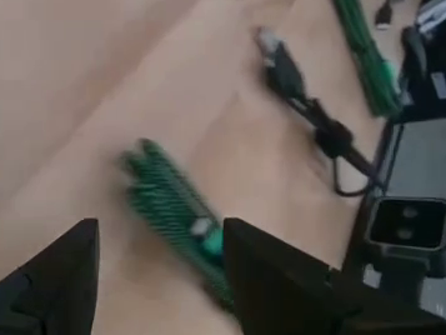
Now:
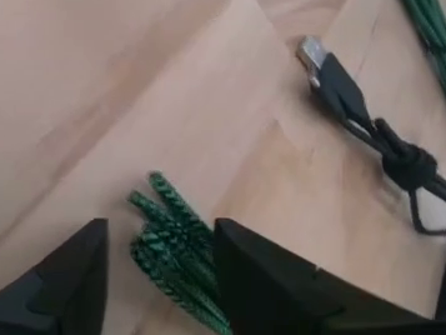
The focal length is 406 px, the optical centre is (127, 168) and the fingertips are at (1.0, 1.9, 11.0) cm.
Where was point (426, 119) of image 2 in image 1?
[348, 106]
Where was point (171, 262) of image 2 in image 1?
[160, 205]
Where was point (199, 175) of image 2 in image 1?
[176, 135]
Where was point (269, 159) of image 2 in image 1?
[229, 125]
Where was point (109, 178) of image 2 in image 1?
[103, 142]
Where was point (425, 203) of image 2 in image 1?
[343, 170]
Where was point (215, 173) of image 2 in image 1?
[189, 133]
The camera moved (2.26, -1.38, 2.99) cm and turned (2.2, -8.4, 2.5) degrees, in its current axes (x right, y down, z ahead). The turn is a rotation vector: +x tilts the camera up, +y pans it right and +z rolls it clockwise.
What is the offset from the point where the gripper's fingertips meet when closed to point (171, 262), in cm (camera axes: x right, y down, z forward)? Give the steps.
Match in image 1: (160, 205)
Lens distortion: small
Corrected for the turn = (160, 205) rotated by (-2.2, 8.4, -2.5) degrees = (223, 219)
Parallax in x = 223 − 171 = 52 px
Pixels from centre = 223 − 127 = 96 px
Depth = (focal length × move right − pixels from centre × move ahead) ÷ parallax = (406 × 2.26 − 96 × 2.99) ÷ 52 = (917.56 − 287.04) ÷ 52 = 630.52 ÷ 52 = 12.1 cm
Right of the camera = (x − centre x) × depth ÷ focal length = (171 − 127) × 12.1 ÷ 406 = 1.3 cm
Down from the camera = (y − centre y) × depth ÷ focal length = (262 − 168) × 12.1 ÷ 406 = 2.8 cm
From the fingertips = (right, down, depth) − fingertips = (1.3, 2.8, 12.1) − (1.0, 1.9, 11.0) = (0.3, 0.9, 1.1) cm
If I closed now, would that point be between the fingertips? maybe
